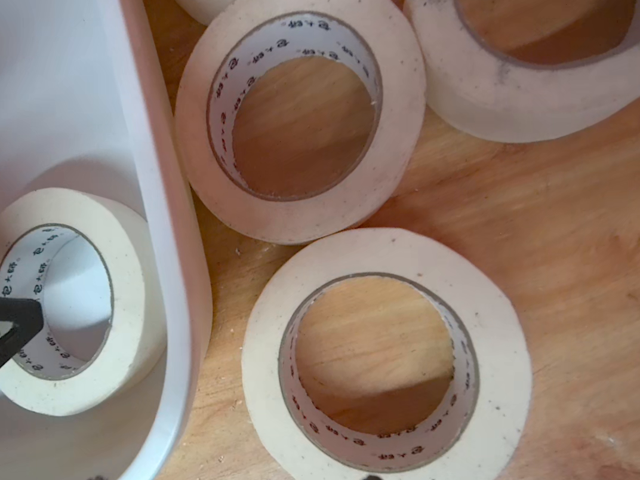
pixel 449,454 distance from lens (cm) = 17.4
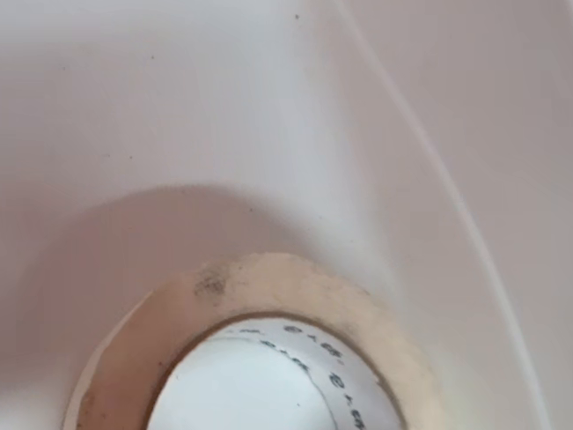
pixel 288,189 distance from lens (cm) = 22.3
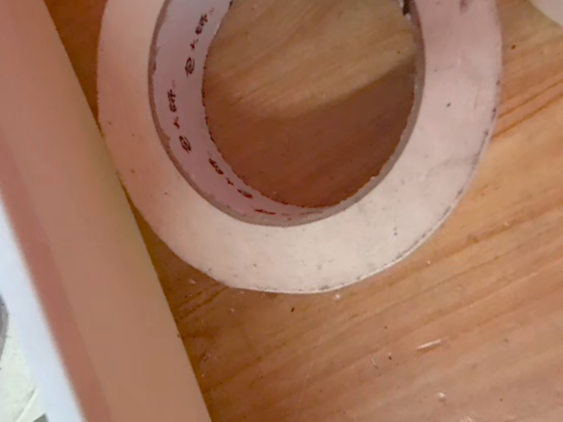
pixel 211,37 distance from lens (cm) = 20.2
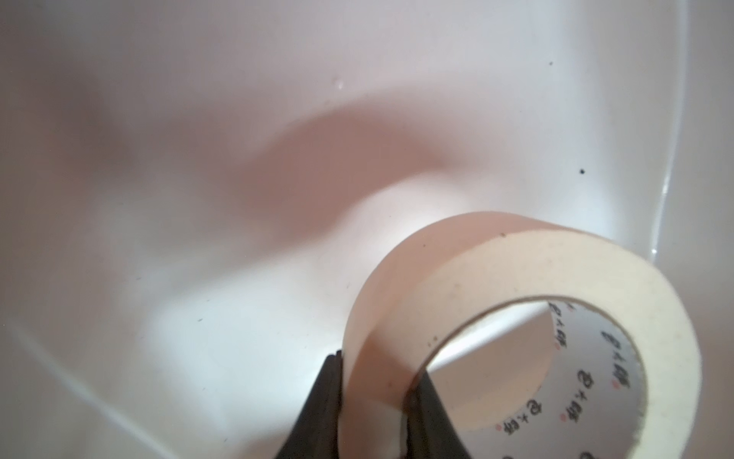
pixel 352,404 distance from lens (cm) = 6.7
